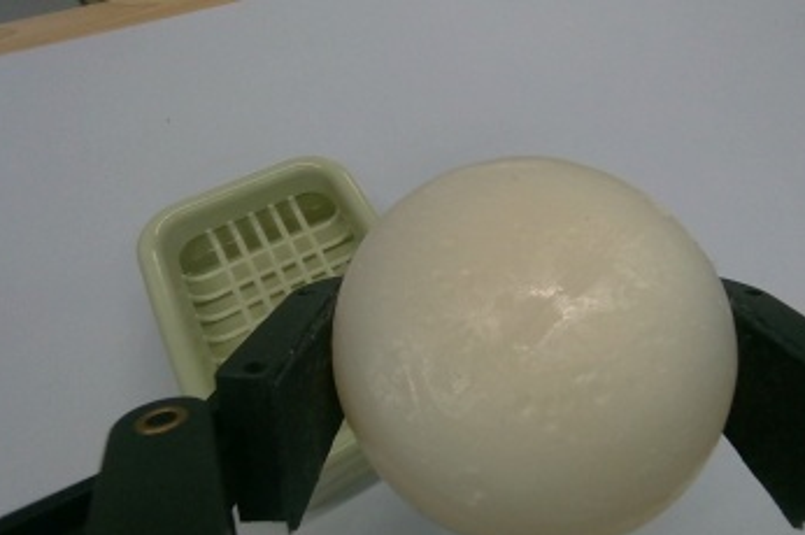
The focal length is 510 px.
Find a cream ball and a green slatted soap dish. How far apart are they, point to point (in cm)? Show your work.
Cream ball: pixel (533, 350), depth ≈ 6.9 cm
Green slatted soap dish: pixel (254, 268), depth ≈ 20.2 cm
Gap in the image plane ≈ 9.5 cm
Depth gap = 20.2 − 6.9 = 13.3 cm
Straight-line distance = √(gap in the image plane² + depth gap²) = √(9.5² + 13.3²) = 16.3 cm
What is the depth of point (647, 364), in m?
0.069
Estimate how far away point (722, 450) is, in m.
0.189
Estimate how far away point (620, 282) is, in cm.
7.3
